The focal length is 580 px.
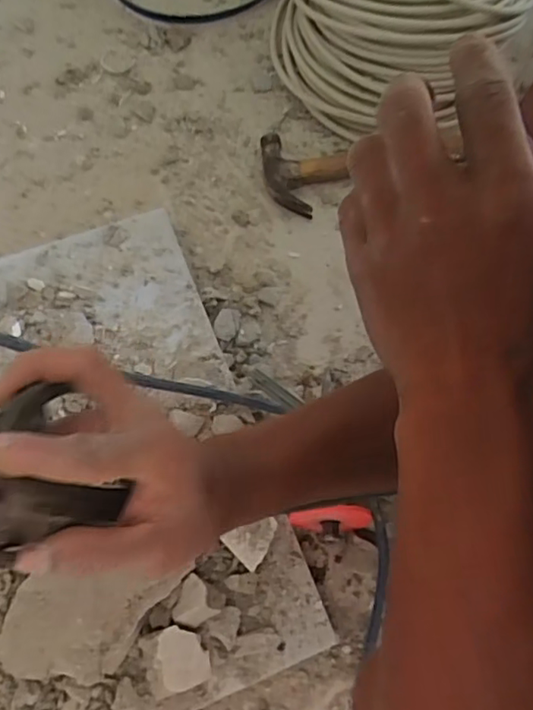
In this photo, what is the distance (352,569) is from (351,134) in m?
0.511

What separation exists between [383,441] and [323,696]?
32.5cm

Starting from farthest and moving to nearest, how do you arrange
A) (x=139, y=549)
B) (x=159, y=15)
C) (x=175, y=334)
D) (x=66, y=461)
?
(x=159, y=15), (x=175, y=334), (x=139, y=549), (x=66, y=461)

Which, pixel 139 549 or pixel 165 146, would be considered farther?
pixel 165 146

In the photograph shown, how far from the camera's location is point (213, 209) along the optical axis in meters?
0.711

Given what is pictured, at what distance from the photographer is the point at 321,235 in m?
0.701

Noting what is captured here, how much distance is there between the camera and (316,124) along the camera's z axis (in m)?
0.738

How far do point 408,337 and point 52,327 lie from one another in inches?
19.39

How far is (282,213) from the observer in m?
0.707

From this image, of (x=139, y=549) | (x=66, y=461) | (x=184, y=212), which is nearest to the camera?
(x=66, y=461)

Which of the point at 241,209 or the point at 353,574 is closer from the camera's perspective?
the point at 353,574

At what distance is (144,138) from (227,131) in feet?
0.350

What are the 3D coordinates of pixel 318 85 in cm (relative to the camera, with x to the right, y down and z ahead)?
(6.5, -33.8, 71.9)

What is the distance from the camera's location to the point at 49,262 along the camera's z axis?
64.7cm

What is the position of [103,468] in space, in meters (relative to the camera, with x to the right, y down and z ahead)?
(-0.069, 0.048, 0.249)

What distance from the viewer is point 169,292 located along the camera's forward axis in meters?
0.649

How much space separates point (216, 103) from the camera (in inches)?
29.70

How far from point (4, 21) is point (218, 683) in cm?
85.3

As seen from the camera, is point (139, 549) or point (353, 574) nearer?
point (139, 549)

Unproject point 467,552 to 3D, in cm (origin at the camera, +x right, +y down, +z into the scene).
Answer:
(7.0, 6.9, 20.7)

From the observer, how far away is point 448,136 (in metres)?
0.727

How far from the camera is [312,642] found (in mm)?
538

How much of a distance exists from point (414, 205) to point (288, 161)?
527 millimetres
